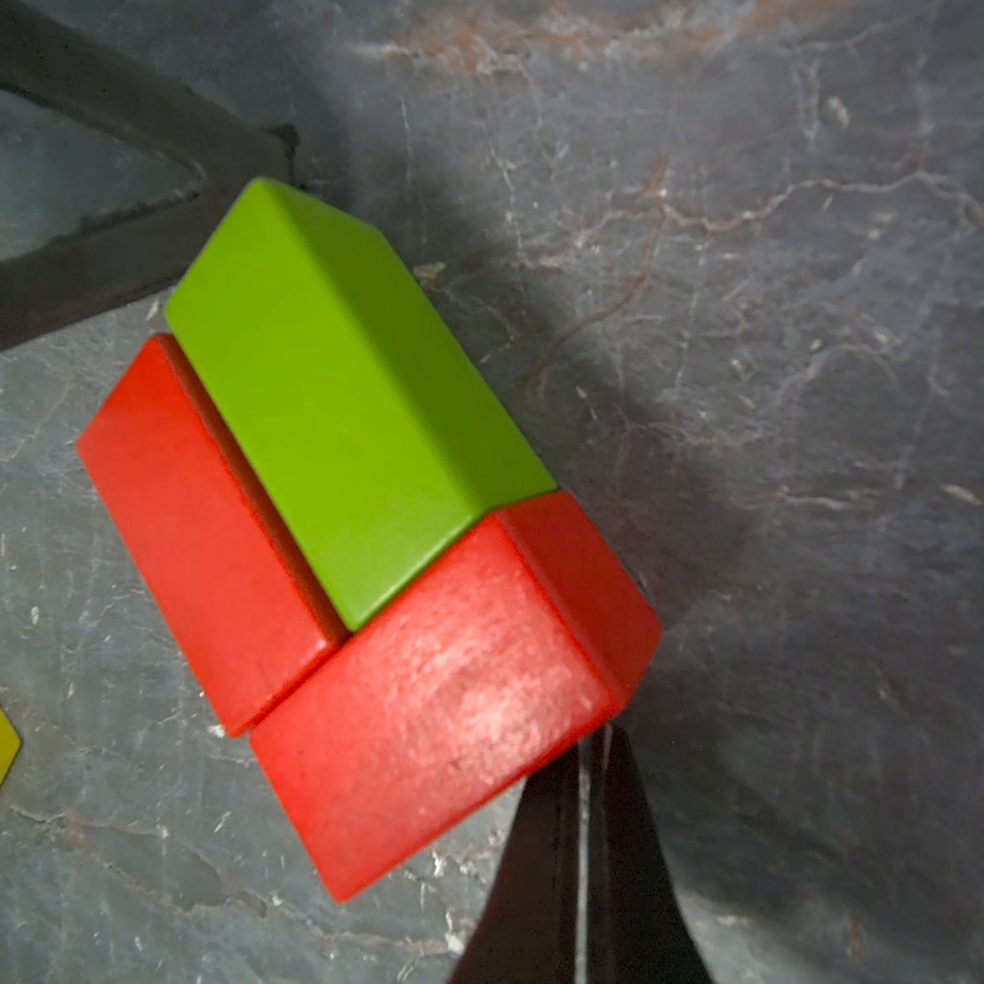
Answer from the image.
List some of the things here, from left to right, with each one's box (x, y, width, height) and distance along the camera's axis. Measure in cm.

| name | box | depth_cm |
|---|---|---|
| red block | [77, 335, 270, 401] | 8.8 |
| green block | [166, 179, 390, 451] | 8.0 |
| red block | [251, 492, 410, 411] | 7.4 |

